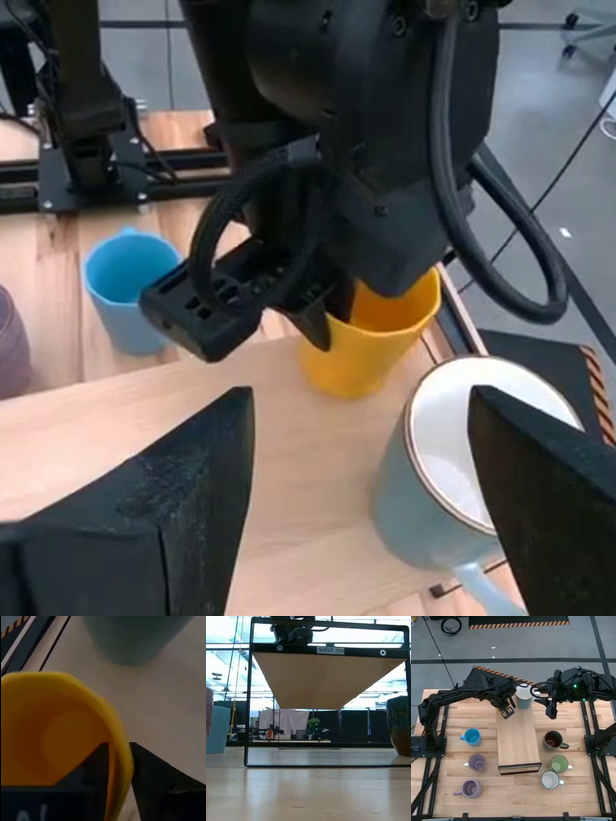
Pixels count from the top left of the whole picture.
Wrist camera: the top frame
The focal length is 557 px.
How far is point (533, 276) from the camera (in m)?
1.961
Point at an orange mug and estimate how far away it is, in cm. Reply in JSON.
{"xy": [365, 348], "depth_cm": 33.9}
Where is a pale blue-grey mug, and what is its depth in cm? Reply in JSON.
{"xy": [452, 466], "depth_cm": 26.0}
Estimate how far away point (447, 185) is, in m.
0.184
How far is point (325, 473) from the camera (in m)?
0.374
